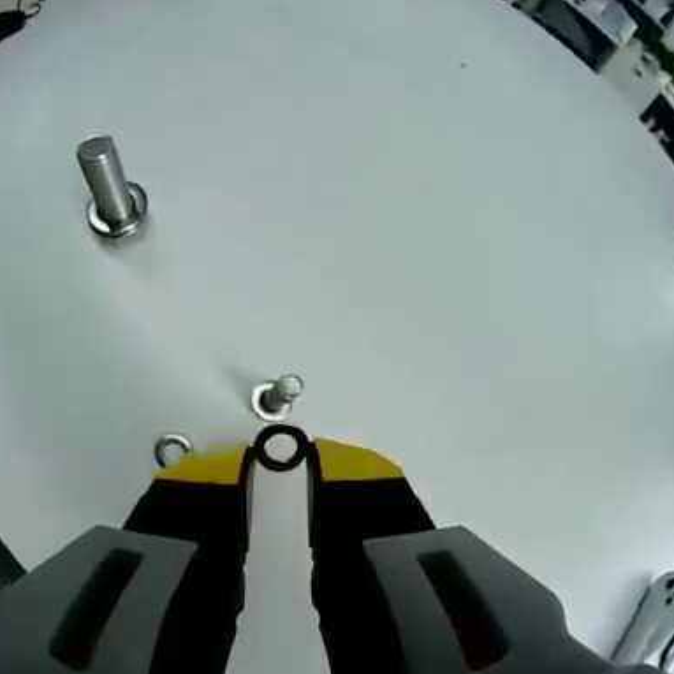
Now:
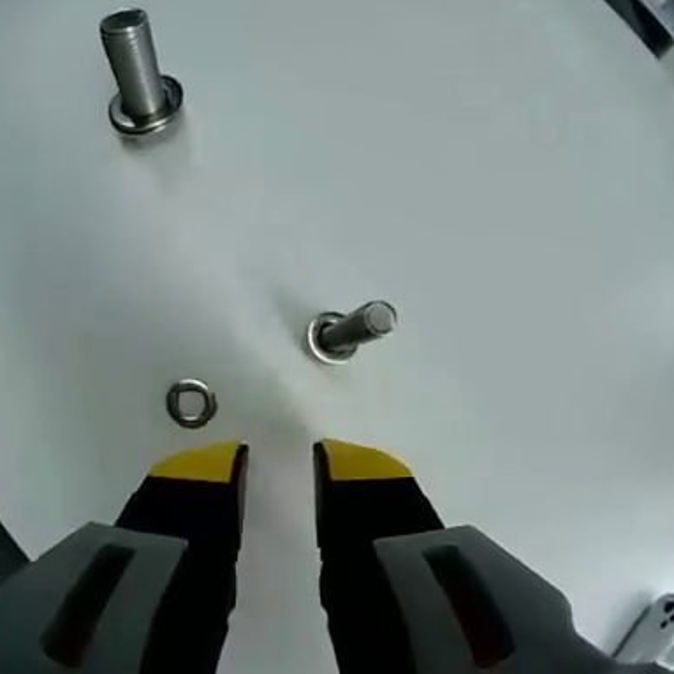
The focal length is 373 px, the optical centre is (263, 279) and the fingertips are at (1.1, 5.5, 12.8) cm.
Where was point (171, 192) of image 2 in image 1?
[143, 286]
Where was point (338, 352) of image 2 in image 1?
[275, 411]
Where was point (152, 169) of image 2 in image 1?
[126, 267]
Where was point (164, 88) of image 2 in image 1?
[131, 195]
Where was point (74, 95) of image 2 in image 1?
[53, 196]
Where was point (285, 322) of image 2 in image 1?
[236, 389]
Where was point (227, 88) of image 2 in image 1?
[188, 181]
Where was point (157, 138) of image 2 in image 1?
[129, 239]
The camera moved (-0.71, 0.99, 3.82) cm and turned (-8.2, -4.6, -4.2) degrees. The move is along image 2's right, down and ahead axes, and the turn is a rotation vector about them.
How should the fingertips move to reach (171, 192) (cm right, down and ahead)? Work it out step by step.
In image 1: (143, 286)
Lens distortion: too large to triangulate
Estimated depth ≈ 16.0 cm
Right of the camera ≈ -4.1 cm
Down from the camera ≈ -3.9 cm
From the fingertips = (right, down, depth) - fingertips = (-4.1, -3.9, 16.0) - (1.1, 5.5, 12.8) = (-5.2, -9.4, 3.2) cm
If I closed now, would that point be between the fingertips? no
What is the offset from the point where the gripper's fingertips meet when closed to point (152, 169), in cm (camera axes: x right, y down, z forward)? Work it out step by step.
In image 1: (126, 267)
Lens distortion: too large to triangulate
Estimated depth ≈ 16.3 cm
Right of the camera ≈ -5.2 cm
Down from the camera ≈ -5.1 cm
From the fingertips = (right, down, depth) - fingertips = (-5.2, -5.1, 16.3) - (1.1, 5.5, 12.8) = (-6.3, -10.6, 3.5) cm
If I closed now, would that point be between the fingertips? no
